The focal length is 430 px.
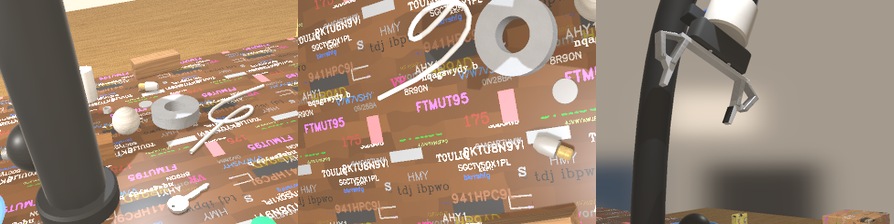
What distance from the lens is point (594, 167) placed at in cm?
36.9

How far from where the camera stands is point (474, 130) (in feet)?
1.38

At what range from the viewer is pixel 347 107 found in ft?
1.60

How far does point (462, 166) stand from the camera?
1.406 ft

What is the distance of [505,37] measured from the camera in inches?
15.68

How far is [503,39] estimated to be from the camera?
0.40m

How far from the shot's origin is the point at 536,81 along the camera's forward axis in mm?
388

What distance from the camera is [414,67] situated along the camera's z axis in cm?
44.5

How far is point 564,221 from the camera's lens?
0.35 meters
